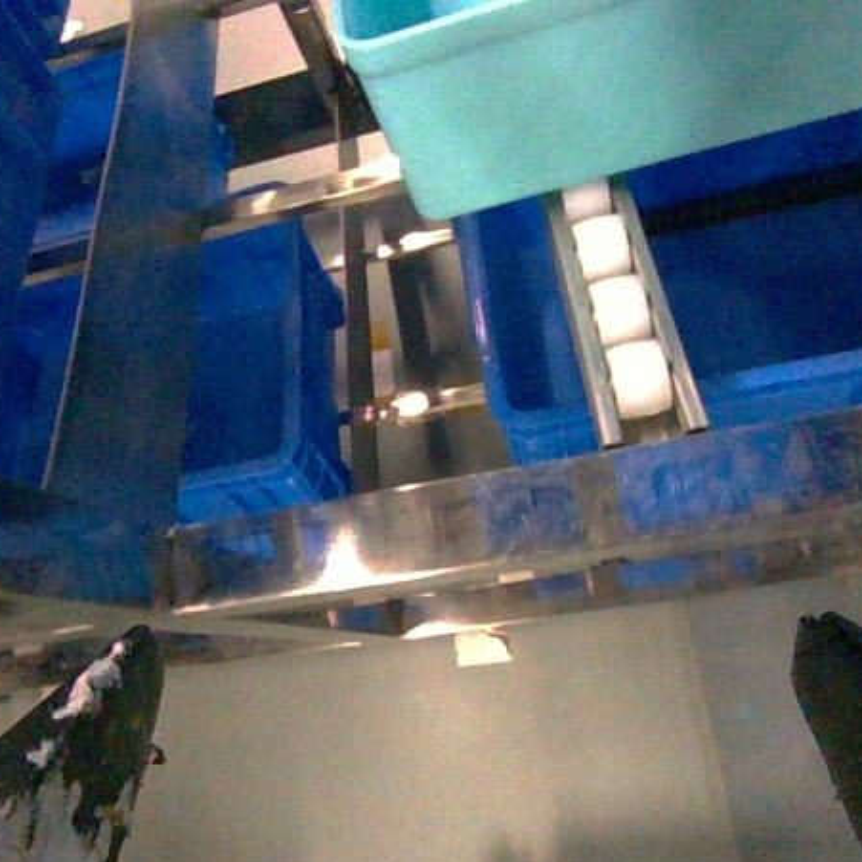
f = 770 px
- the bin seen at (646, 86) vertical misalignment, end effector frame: up by 49 mm
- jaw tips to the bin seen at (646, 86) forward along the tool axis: 250 mm
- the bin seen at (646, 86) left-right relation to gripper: right
